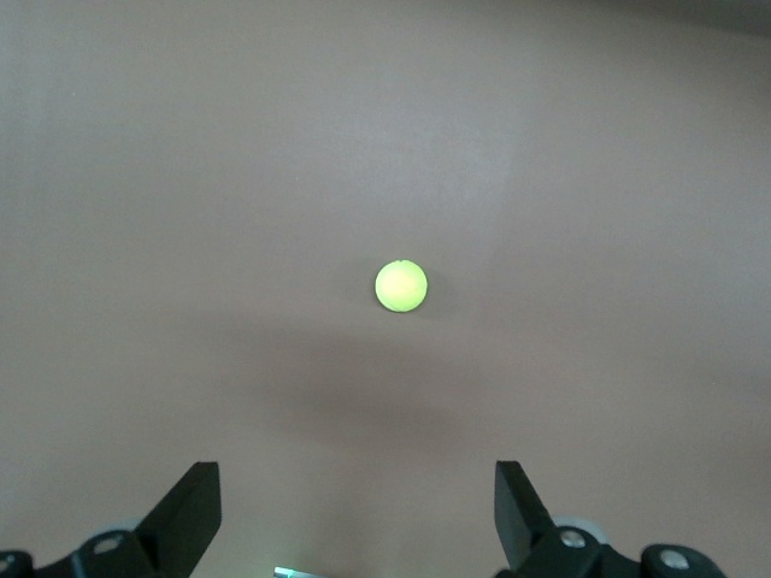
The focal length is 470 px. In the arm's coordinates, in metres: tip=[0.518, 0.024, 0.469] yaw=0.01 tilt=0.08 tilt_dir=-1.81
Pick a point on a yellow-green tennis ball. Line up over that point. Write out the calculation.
Yellow-green tennis ball: at (400, 283)
Spot straight below the gripper: (387, 288)
Gap right in the picture ≈ 0.017 m
Gap up in the picture ≈ 0.006 m
Picture right, in the arm's axes = (cos(yaw), sin(yaw)) = (cos(0.01), sin(0.01)) = (1.000, 0.010)
Picture up, in the arm's axes = (-sin(yaw), cos(yaw)) = (-0.010, 1.000)
Move = gap right × picture right + gap up × picture up = 0.017 × (1.000, 0.010) + 0.006 × (-0.010, 1.000) = (0.017, 0.006) m
Target = tip + move = (0.518, 0.024) + (0.017, 0.006) = (0.535, 0.030) m
Length of the move = √(0.017² + 0.006²) = 0.018 m
Lined up already (within 0.02 m)? 0.018 < 0.02, so yes
